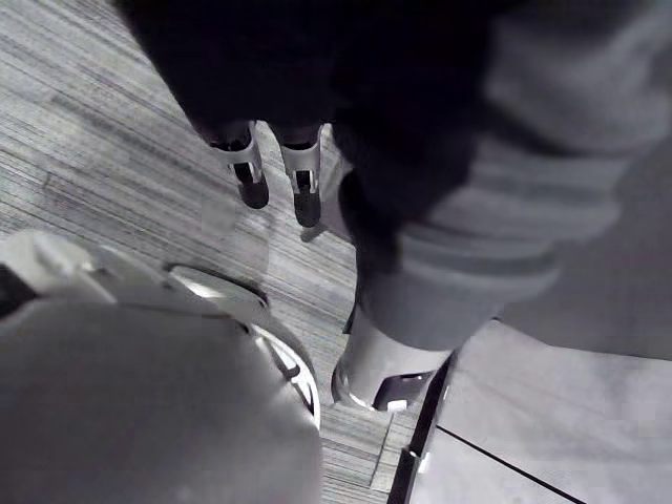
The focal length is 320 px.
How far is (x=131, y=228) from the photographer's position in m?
0.50

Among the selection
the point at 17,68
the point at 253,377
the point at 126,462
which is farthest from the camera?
the point at 17,68

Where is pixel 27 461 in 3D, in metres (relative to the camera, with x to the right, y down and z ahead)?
(-0.155, 0.095, 0.152)

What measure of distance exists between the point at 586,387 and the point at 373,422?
409 millimetres

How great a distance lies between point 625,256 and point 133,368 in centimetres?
37.7

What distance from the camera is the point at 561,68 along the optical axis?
0.04 meters

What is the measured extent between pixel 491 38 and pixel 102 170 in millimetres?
612

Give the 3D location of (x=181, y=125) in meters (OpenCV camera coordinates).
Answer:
(-0.281, -0.238, 0.539)

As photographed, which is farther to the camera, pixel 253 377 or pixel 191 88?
pixel 253 377

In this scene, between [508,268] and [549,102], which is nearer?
[549,102]

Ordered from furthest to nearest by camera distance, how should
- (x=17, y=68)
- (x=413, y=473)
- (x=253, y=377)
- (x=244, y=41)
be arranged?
(x=413, y=473), (x=17, y=68), (x=253, y=377), (x=244, y=41)

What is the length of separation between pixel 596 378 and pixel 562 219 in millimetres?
581

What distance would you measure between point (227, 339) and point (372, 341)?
128 millimetres

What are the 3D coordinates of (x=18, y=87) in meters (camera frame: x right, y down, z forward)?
(-0.472, -0.257, 0.445)

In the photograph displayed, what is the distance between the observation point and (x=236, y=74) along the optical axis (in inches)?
2.79

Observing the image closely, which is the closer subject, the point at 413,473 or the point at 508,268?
the point at 508,268

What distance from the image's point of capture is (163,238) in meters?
0.52

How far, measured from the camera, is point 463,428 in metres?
0.66

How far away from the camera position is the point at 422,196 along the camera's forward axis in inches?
2.26

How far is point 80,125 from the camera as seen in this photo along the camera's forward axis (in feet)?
1.59

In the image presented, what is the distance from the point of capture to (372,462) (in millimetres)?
708

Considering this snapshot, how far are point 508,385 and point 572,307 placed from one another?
268 millimetres

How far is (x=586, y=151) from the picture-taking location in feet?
0.15
